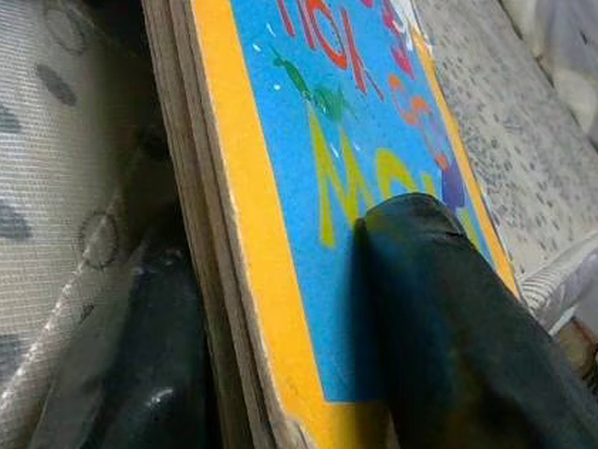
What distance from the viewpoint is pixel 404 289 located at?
0.263 ft

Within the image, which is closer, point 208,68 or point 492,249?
point 208,68

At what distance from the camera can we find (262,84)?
97 mm

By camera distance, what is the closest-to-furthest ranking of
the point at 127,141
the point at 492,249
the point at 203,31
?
the point at 203,31 < the point at 127,141 < the point at 492,249

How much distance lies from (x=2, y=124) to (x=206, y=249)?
0.04 m

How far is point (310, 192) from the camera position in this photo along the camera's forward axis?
0.313 ft

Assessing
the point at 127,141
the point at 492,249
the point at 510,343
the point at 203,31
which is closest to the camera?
the point at 510,343

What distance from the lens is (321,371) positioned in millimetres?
76

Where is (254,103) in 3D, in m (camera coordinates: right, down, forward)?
(-0.007, -0.020, 0.092)

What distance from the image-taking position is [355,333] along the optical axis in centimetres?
8.8

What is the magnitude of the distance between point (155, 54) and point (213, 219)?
0.03 metres

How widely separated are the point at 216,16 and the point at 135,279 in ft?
0.15

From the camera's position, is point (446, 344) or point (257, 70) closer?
point (446, 344)

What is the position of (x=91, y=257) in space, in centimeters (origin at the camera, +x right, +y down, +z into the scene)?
(-3.4, 0.5, 9.2)

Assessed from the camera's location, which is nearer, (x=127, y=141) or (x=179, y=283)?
(x=179, y=283)

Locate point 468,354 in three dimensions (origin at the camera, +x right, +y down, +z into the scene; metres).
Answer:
(0.018, 0.014, 0.065)

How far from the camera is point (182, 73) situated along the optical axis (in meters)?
0.08

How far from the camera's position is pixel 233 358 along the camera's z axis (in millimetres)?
71

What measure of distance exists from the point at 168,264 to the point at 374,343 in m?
0.04

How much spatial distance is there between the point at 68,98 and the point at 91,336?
4.9cm

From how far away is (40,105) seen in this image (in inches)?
3.70

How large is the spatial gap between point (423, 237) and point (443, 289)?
0.042 ft

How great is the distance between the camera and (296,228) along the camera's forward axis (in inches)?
3.38
